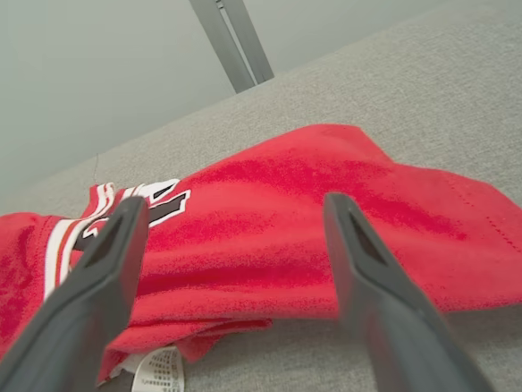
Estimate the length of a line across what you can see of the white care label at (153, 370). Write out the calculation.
Real size ≈ 2.3 cm
Endpoints: (135, 369), (184, 373)
Apparent size = sqrt((184 - 135)^2 + (373 - 369)^2) = 49 px
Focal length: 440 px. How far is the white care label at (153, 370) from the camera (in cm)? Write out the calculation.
Distance = focal length * real size / apparent size = 440 * 2.3 / 49 = 20.7 cm
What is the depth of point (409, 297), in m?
0.08
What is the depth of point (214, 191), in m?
0.24
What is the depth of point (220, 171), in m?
0.26
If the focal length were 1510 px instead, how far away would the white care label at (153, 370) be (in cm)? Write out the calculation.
Distance = focal length * real size / apparent size = 1510 * 2.3 / 49 = 70.9 cm
